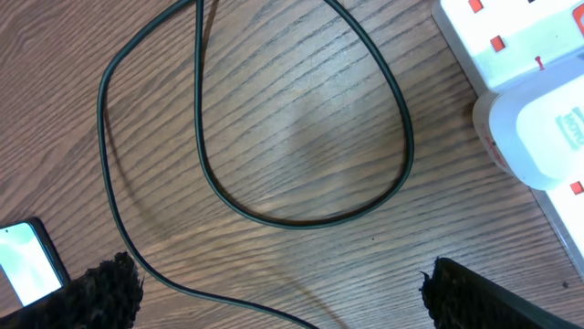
Up-down offset from the TCP line to the phone at <33, 273>, per the wrist camera in inches? Round it.
Answer: down: 6
Along the approach direction, how far is the phone at <33, 273> past the fingertips in inches? Round it. Leave out the unit.
Answer: 6
Checking alignment with the phone at <33, 273>: does the arm go left or right?
Answer: left
